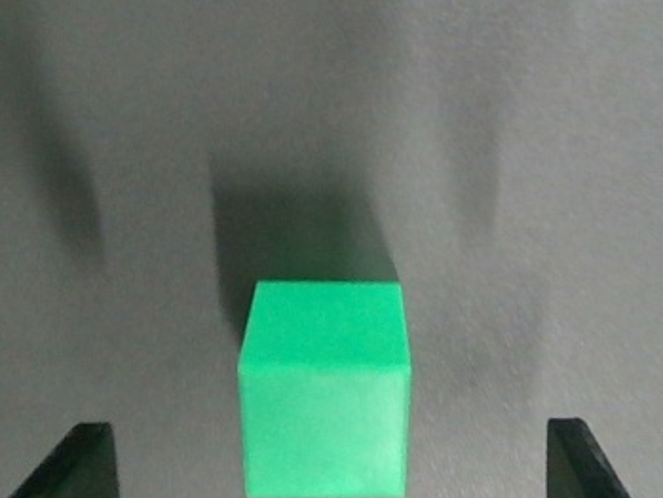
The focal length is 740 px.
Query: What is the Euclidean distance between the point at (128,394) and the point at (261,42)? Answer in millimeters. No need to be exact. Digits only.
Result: 98
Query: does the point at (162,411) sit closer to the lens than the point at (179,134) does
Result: No.
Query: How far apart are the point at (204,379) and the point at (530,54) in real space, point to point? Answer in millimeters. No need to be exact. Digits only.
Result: 113
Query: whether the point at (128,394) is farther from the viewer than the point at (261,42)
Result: Yes.
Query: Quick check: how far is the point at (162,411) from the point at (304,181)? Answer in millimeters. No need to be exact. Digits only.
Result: 75
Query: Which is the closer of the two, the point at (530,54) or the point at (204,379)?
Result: point at (530,54)
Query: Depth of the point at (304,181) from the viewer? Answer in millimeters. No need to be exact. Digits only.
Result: 168
